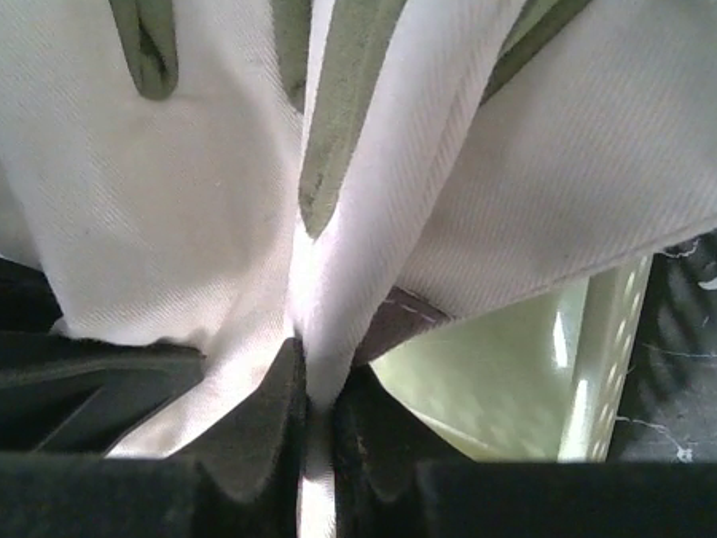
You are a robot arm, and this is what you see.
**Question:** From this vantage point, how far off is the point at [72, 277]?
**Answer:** Somewhere near 13.5cm.

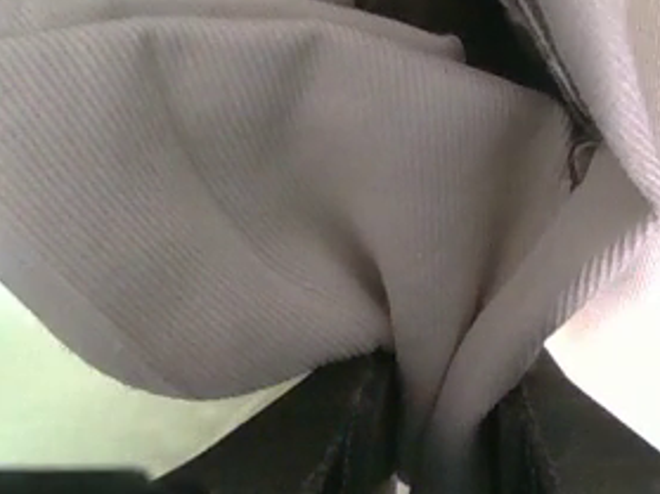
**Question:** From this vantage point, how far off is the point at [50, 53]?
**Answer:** Somewhere near 10.6cm.

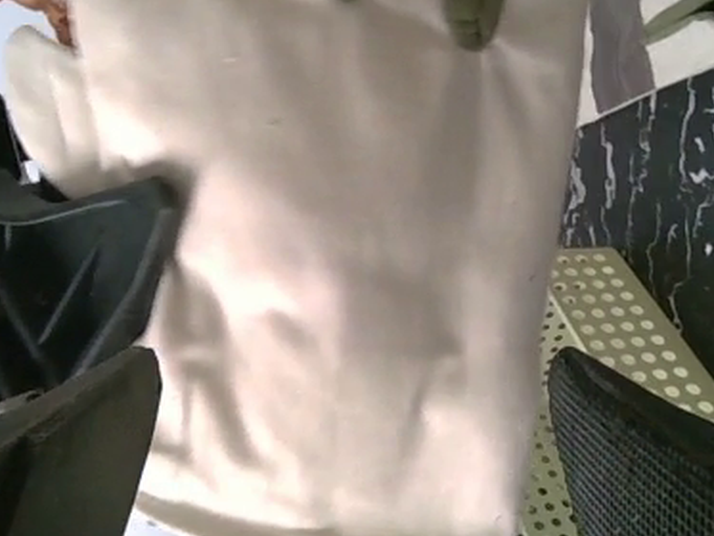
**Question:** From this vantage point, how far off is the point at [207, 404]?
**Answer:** Somewhere near 21.7cm.

